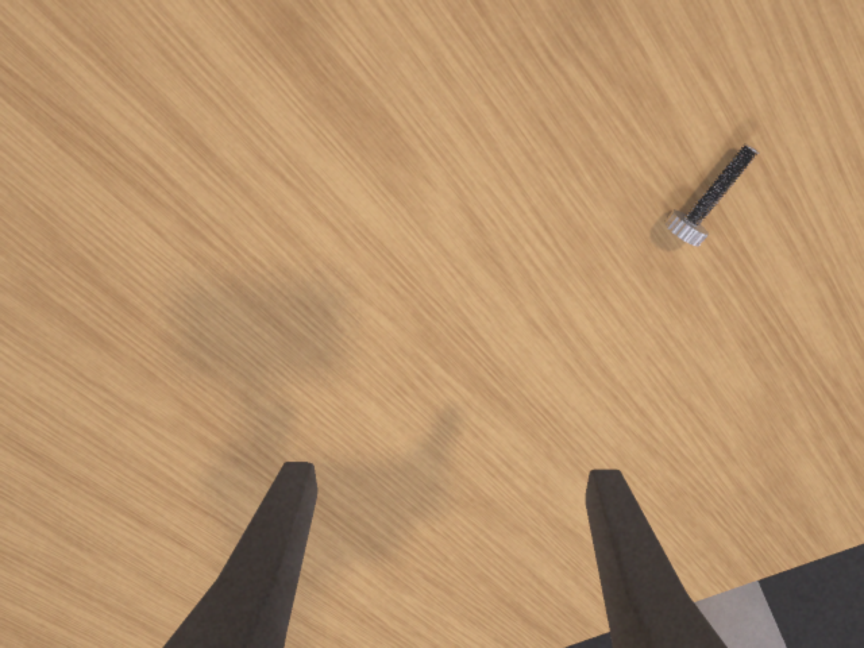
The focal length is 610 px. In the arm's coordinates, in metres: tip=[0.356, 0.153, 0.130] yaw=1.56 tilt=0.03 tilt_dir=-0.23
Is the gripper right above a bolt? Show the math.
Bolt: pixel (691, 219)
Spot straight below the gripper: (456, 257)
Offset right in the image ≈ 0.080 m
Offset up in the image ≈ 0.021 m
Image right, in the arm's axes = (cos(yaw), sin(yaw)) = (cos(1.56), sin(1.56)) = (0.011, 1.000)
Image up, in the arm's axes = (-sin(yaw), cos(yaw)) = (-1.000, 0.011)
Move = offset right × image right + offset up × image up = 0.080 × (0.011, 1.000) + 0.021 × (-1.000, 0.011) = (-0.020, 0.080) m
Target = tip + move = (0.356, 0.153) + (-0.020, 0.080) = (0.336, 0.233) m
Length of the move = √((-0.020)² + 0.080²) = 0.082 m
Lined up (within 0.02 m)? 0.082 ≥ 0.02, so no
